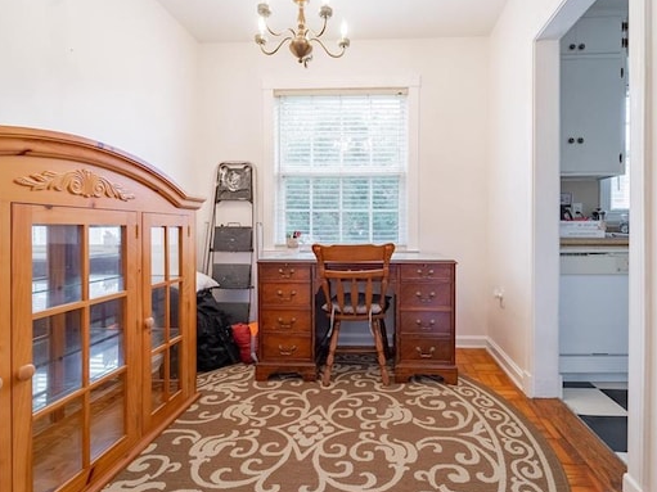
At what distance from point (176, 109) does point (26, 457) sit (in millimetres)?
2490

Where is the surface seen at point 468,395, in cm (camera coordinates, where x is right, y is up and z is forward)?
(84, -88, 209)

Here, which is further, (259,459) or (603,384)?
(603,384)

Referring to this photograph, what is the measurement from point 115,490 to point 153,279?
0.82 metres

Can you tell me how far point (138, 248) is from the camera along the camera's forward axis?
1.61m

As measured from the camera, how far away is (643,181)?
1071 mm

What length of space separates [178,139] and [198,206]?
3.91ft

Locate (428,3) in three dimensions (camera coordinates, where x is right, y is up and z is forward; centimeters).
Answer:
(73, 175, 250)

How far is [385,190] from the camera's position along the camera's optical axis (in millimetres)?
3117

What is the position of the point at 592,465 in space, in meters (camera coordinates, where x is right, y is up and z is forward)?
(1.11, -0.92, 1.43)

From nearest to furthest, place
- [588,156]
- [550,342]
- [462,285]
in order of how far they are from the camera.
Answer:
[550,342], [588,156], [462,285]

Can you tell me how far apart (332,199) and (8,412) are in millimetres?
2445

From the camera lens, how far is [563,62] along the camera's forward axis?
7.92 ft

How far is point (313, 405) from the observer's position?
204 cm

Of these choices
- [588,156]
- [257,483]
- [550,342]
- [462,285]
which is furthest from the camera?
[462,285]

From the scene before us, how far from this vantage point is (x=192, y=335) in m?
2.06

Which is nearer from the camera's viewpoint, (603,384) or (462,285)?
(603,384)

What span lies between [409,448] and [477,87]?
274 cm

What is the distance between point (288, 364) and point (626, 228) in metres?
2.78

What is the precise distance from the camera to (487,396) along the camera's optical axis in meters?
2.06

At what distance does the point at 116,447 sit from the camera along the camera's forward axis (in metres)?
1.53

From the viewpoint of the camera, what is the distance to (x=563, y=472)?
140cm

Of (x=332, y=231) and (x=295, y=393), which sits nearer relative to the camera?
(x=295, y=393)
